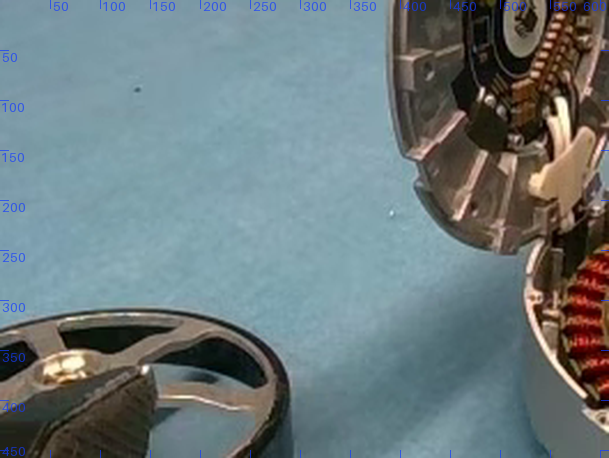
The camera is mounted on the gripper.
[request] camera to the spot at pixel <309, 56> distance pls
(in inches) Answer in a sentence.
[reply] Its depth is about 13.8 inches.
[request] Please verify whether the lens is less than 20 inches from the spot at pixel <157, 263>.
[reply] Yes.
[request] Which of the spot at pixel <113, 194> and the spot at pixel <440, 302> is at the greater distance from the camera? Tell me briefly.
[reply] Probably the spot at pixel <113, 194>.
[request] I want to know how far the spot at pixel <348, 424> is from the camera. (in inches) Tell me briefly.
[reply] Looks like 7.7 inches.
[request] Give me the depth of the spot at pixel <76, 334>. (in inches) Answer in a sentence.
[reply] The spot at pixel <76, 334> sits about 8.0 inches away.
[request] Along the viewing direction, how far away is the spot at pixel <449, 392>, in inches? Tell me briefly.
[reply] Estimated at 8.0 inches.
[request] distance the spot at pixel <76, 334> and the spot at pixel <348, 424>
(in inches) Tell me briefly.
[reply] Looks like 2.5 inches.
